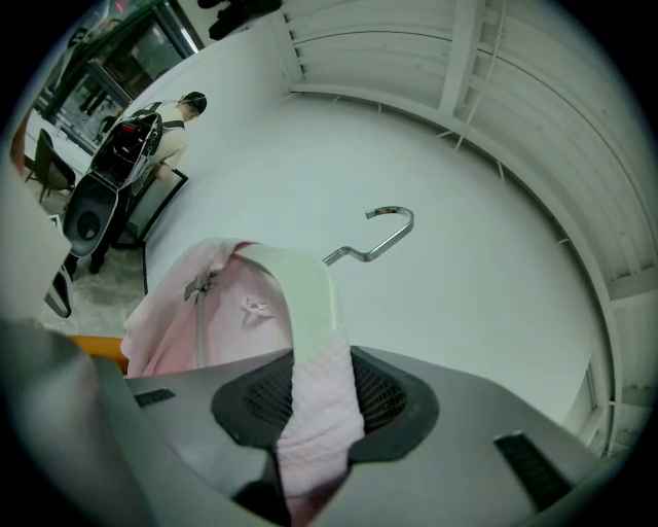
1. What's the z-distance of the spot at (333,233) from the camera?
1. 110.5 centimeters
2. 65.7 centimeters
2. 65.7 centimeters
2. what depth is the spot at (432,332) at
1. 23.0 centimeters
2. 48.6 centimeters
2. 48.6 centimeters
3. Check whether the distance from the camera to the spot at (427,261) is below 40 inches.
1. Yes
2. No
1. Yes
